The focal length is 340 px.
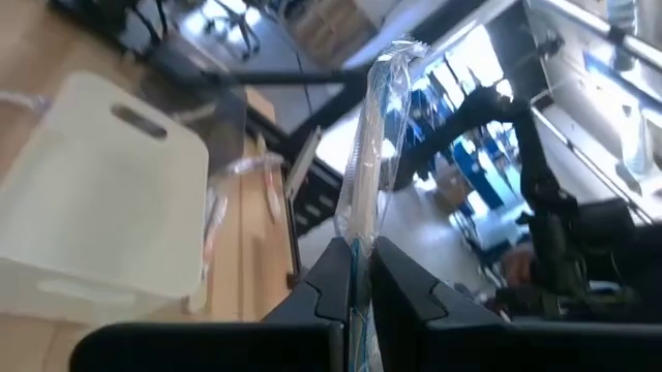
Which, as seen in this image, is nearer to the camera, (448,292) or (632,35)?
(448,292)

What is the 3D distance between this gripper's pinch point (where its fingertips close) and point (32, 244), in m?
0.207

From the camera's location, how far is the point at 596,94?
4.004m

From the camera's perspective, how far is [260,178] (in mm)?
586

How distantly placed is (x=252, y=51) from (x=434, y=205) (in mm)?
2987

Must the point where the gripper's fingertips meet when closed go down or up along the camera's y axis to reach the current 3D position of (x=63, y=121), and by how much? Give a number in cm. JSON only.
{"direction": "up", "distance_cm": 7.5}

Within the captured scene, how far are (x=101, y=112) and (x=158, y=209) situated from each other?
113 millimetres

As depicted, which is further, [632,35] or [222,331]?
[632,35]

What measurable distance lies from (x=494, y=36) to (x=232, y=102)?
504.9 centimetres

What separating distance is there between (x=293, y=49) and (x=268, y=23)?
0.392 m

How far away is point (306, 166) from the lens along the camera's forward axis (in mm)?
662

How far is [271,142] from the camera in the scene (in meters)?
0.668

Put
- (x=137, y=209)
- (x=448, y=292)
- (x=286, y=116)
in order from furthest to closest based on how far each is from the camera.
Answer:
1. (x=286, y=116)
2. (x=137, y=209)
3. (x=448, y=292)

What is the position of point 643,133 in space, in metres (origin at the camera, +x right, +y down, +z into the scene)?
(3.288, -0.589, 3.506)

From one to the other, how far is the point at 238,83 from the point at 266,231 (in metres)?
0.254

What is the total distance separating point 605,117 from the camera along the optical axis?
3974mm

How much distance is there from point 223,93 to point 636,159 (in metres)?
4.739

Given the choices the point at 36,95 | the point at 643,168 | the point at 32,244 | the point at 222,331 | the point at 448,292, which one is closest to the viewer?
the point at 222,331

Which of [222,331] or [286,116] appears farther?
[286,116]

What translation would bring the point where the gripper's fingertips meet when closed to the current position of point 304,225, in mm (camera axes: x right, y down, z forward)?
(-82, 72, 731)

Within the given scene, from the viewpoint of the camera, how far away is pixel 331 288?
0.070 metres

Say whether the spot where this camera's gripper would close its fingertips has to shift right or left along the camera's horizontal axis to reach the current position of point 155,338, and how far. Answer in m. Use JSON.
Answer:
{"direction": "left", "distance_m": 0.028}

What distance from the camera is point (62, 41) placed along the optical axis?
405 mm

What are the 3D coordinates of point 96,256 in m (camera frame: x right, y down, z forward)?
(-0.157, 0.045, 0.220)

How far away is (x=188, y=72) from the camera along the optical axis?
52.5cm

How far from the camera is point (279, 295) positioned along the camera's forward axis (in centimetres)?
45.9

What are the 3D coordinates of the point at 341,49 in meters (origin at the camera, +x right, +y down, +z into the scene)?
(0.112, -1.808, 4.301)
